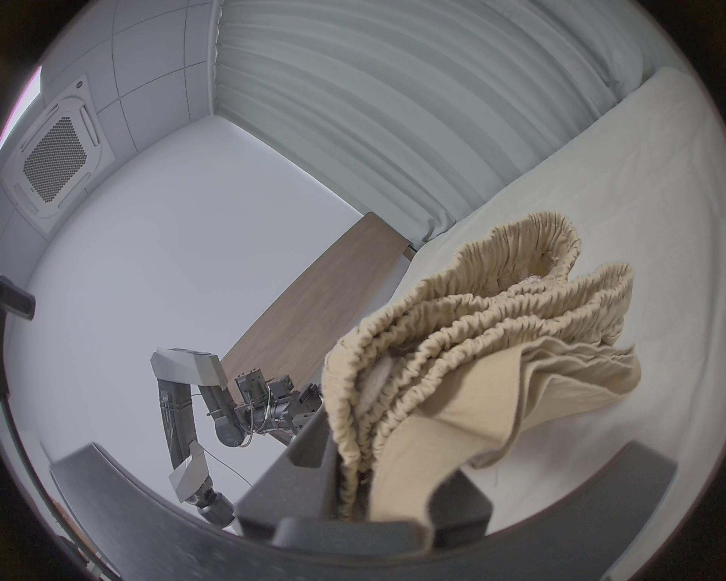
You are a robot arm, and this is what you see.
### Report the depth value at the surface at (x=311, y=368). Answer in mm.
933 millimetres

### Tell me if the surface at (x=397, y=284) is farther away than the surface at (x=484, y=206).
yes

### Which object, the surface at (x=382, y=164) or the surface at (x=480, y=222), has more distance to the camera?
the surface at (x=382, y=164)

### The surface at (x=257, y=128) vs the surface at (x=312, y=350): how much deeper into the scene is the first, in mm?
260 millimetres

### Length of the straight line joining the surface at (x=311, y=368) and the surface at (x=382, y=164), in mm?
1249 millimetres

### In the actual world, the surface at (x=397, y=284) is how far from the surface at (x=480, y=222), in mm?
647 millimetres

